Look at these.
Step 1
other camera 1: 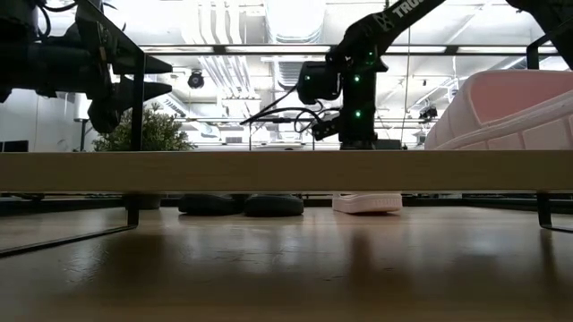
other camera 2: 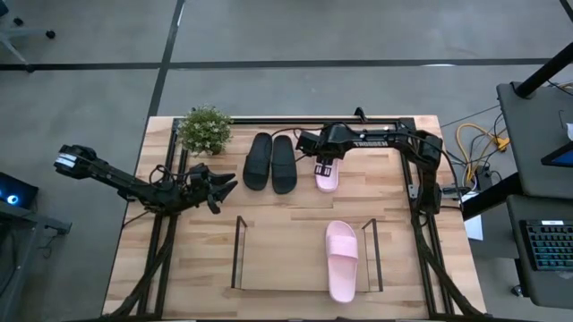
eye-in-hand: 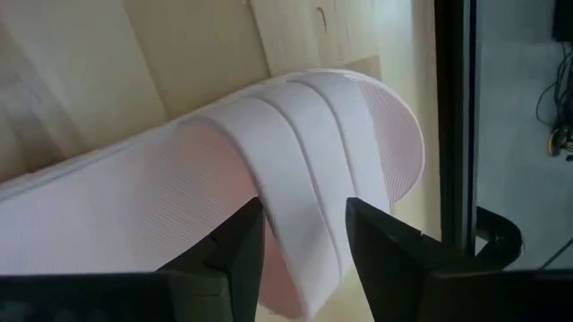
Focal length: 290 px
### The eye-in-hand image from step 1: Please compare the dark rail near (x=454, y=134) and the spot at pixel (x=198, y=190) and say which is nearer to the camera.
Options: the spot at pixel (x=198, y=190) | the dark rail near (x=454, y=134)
the spot at pixel (x=198, y=190)

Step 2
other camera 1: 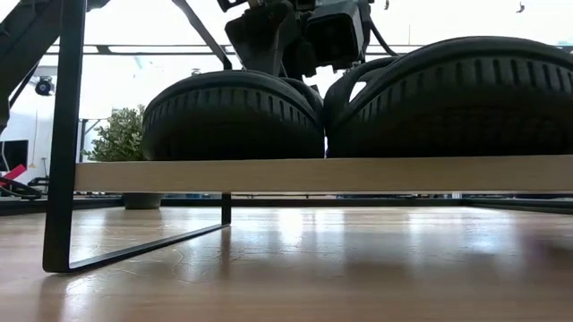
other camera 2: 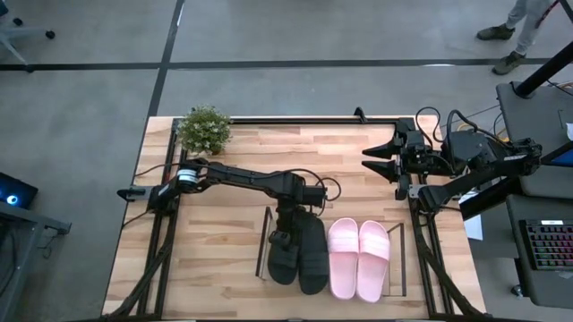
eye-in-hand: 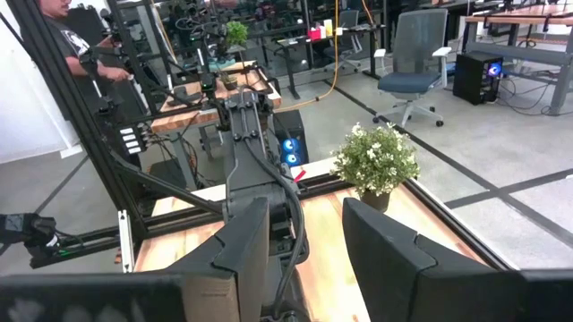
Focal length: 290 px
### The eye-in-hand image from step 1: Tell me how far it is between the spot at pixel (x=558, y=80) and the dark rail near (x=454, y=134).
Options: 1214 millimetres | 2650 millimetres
2650 millimetres

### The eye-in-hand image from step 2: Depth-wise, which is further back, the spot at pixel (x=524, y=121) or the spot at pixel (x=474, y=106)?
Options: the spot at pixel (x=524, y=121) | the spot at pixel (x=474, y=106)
the spot at pixel (x=474, y=106)

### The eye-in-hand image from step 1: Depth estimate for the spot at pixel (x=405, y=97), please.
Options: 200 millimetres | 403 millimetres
200 millimetres

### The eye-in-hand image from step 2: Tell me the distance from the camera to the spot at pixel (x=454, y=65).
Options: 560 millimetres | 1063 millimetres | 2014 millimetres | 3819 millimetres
3819 millimetres

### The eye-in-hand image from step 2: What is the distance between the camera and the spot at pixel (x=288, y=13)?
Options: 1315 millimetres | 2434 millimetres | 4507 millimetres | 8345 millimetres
4507 millimetres

